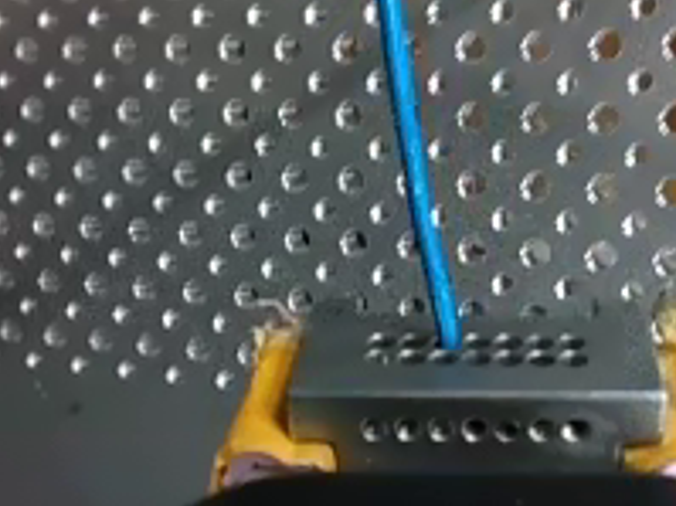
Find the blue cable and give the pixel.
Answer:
(409, 106)

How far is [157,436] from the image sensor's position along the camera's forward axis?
1.216 ft

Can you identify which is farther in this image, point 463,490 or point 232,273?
point 232,273

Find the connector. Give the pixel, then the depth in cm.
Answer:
[470, 392], 11.6 cm

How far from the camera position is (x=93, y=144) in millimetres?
362

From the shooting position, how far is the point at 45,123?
369 mm

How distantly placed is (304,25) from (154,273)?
10.1cm

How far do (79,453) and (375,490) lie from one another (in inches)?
12.64

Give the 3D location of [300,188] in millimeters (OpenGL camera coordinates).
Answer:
(-12, 20, -329)

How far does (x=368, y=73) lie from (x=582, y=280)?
0.090m

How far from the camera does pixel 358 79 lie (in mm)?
314

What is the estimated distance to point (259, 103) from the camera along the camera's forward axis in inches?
13.00

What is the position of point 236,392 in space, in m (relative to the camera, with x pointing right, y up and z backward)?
(-0.035, -0.048, -0.353)

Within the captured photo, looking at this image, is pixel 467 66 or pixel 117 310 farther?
pixel 117 310

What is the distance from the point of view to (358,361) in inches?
4.90

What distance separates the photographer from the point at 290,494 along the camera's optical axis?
0.088 m

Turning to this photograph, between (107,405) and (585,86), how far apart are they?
20.7 cm

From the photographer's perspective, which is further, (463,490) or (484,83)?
(484,83)

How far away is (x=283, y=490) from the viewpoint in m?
0.088
